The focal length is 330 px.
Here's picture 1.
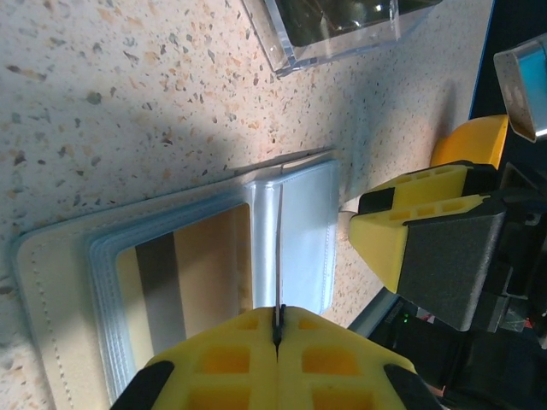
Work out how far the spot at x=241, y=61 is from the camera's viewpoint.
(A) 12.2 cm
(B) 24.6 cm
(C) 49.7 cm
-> (A) 12.2 cm
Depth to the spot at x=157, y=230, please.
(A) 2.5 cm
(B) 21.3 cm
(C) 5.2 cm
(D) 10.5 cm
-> (D) 10.5 cm
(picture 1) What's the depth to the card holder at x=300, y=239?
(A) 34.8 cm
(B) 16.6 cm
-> (B) 16.6 cm
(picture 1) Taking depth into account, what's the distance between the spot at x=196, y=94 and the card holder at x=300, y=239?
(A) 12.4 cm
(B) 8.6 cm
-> (B) 8.6 cm
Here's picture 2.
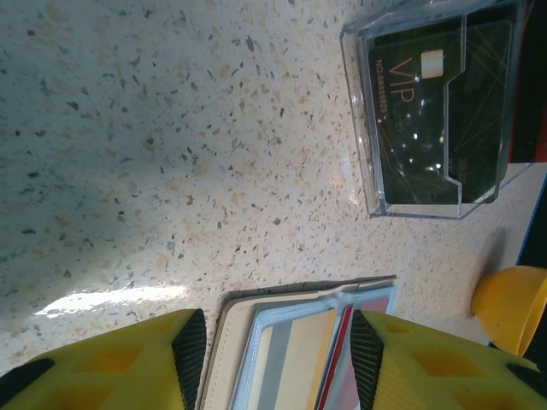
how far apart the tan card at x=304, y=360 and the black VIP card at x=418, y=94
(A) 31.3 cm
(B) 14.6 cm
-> (B) 14.6 cm
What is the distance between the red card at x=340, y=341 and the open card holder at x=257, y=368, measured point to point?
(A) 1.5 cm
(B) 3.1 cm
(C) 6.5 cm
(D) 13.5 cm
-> (C) 6.5 cm
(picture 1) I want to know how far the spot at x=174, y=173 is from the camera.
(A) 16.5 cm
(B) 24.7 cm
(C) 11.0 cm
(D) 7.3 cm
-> (C) 11.0 cm
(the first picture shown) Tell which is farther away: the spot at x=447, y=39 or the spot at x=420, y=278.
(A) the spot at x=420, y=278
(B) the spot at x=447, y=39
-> (B) the spot at x=447, y=39
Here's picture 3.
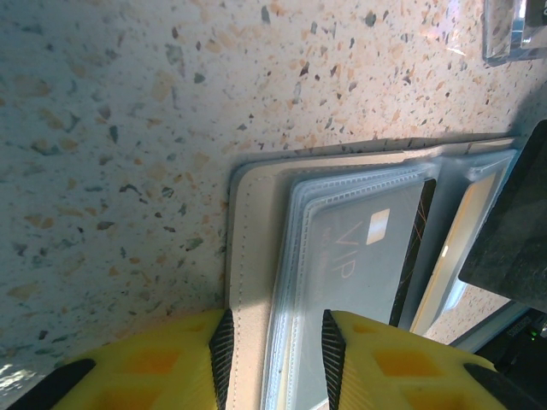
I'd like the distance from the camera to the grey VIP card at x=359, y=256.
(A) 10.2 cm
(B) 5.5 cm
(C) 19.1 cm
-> (A) 10.2 cm
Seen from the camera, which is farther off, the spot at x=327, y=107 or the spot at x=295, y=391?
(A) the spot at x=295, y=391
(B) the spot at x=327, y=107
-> (A) the spot at x=295, y=391
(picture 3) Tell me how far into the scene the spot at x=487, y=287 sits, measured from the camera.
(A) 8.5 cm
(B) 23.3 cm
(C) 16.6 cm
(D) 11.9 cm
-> (C) 16.6 cm
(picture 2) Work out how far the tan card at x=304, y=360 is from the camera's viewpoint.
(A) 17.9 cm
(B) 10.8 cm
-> (A) 17.9 cm
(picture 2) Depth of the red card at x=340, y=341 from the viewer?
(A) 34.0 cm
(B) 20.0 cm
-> (B) 20.0 cm
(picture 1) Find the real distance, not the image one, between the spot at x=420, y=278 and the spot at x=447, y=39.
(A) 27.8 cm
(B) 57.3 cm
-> (A) 27.8 cm
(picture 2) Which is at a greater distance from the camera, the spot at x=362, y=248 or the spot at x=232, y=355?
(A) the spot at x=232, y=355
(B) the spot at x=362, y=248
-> (B) the spot at x=362, y=248
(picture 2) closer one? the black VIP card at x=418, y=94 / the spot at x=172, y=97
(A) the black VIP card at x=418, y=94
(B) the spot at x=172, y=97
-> (B) the spot at x=172, y=97
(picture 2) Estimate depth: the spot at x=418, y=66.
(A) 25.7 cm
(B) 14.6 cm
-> (B) 14.6 cm
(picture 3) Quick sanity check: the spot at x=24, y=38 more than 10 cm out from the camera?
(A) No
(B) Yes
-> (A) No
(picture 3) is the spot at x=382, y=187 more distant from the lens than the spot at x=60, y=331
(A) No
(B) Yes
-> (B) Yes
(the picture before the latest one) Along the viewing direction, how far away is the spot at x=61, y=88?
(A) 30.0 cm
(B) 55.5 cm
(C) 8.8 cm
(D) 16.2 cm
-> (C) 8.8 cm
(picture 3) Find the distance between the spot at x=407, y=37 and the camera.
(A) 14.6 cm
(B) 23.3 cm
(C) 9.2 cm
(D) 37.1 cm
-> (C) 9.2 cm
